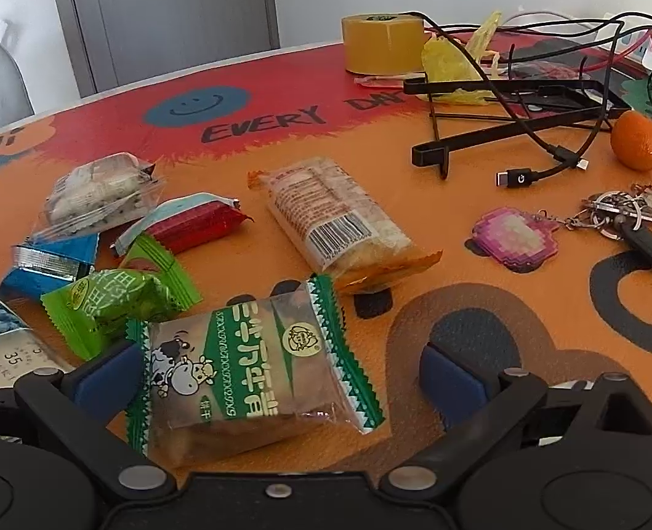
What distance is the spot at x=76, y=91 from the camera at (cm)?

154.9 centimeters or so.

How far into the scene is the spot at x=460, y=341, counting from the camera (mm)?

Around 169 millimeters.

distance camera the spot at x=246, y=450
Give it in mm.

130 millimeters, roughly.

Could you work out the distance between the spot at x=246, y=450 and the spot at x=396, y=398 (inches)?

Approximately 2.1 inches.

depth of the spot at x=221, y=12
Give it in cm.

162.7 centimeters or so.

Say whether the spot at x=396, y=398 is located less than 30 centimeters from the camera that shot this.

yep

